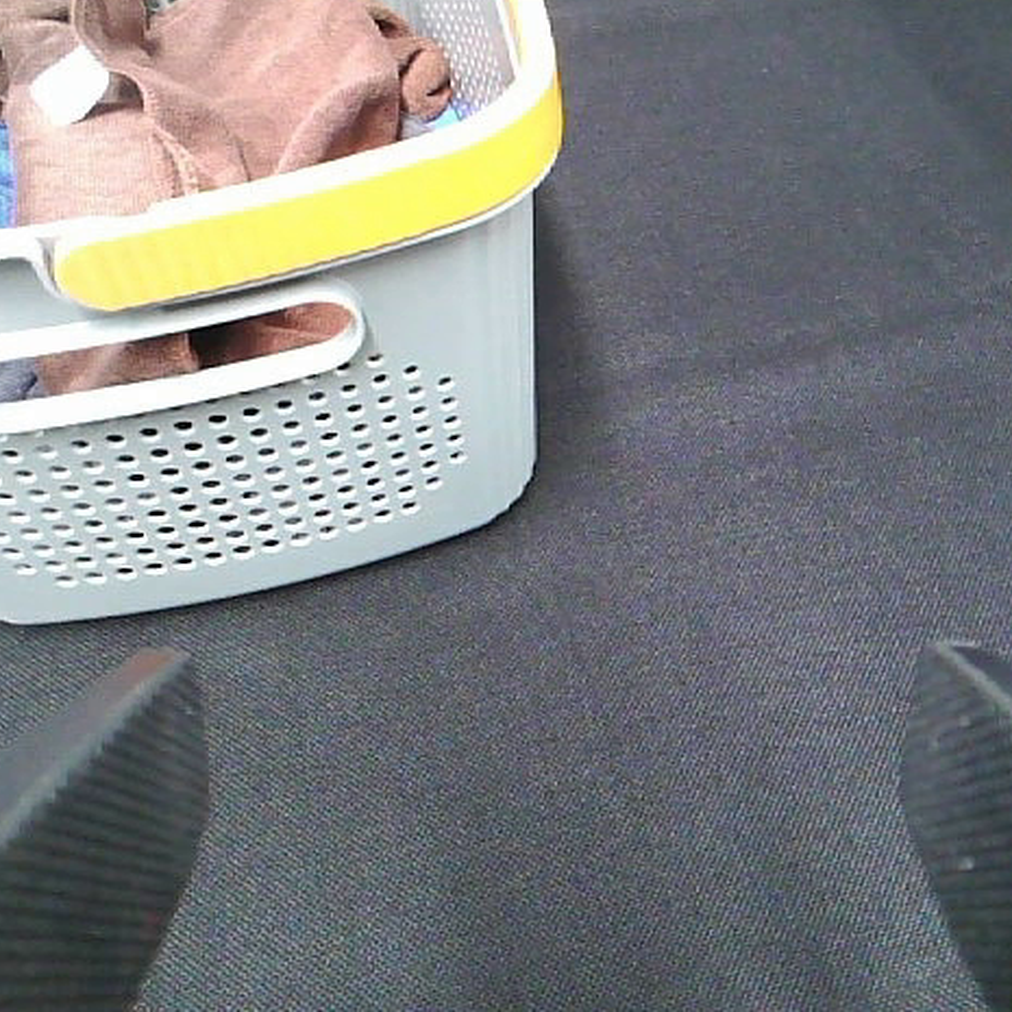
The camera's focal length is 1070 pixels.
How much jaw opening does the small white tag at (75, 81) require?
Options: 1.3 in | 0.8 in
1.3 in
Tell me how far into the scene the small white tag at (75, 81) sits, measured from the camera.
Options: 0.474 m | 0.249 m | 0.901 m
0.474 m
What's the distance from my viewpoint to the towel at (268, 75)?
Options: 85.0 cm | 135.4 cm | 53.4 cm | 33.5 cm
53.4 cm
